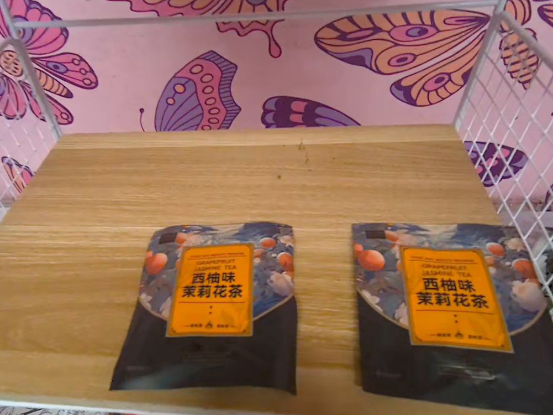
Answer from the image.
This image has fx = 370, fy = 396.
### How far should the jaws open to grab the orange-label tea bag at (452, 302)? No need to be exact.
It's about 4 cm across.

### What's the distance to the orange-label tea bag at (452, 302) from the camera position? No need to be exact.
Around 17 cm.

